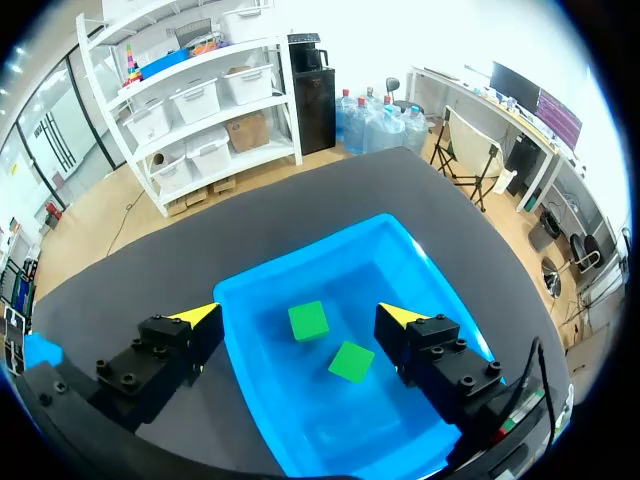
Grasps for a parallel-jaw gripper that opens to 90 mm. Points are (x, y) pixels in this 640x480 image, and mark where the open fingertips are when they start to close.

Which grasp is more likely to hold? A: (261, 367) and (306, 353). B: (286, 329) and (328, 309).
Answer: B

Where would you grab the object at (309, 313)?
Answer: [[283, 332], [336, 317]]

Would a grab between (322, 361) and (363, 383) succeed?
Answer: Yes

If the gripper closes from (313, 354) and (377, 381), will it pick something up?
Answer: Yes

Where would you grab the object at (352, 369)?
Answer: [[324, 350], [373, 373]]

